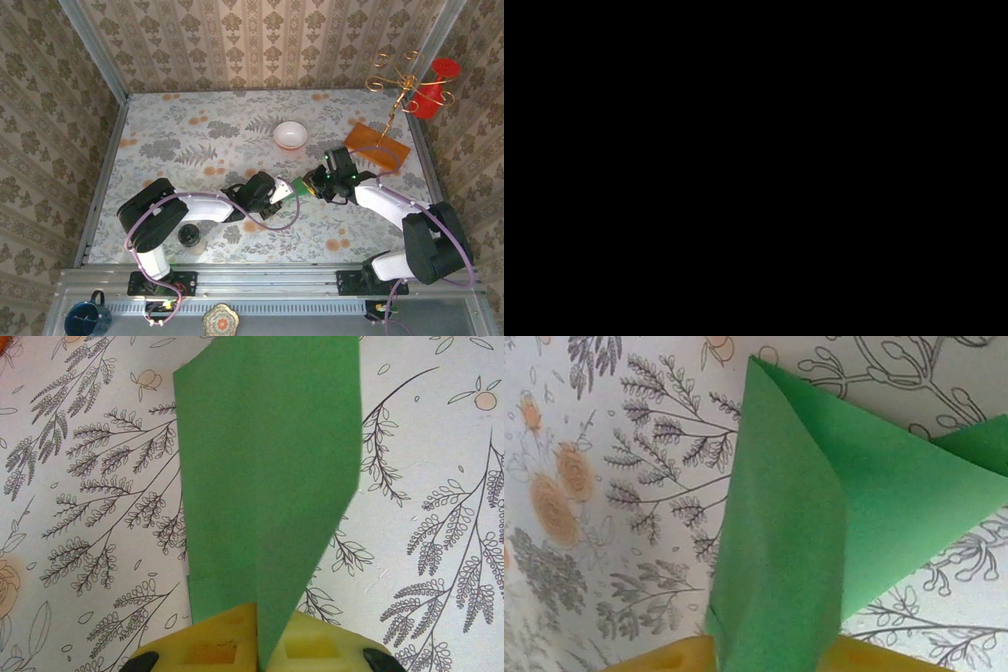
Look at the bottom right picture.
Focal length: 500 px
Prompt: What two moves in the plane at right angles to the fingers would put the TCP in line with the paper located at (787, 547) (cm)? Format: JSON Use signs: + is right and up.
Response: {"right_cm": 0.6, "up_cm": 0.5}

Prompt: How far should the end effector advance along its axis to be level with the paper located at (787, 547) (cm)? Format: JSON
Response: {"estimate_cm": 2.9}

